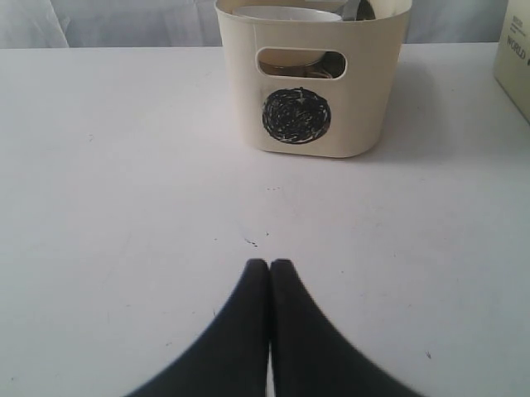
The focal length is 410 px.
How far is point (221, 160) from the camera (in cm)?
43.0
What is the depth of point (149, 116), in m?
0.514
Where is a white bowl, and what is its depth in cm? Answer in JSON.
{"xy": [284, 58], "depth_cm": 37.7}
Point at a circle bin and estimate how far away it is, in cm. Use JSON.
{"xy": [328, 117], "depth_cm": 38.5}
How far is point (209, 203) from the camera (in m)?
0.375
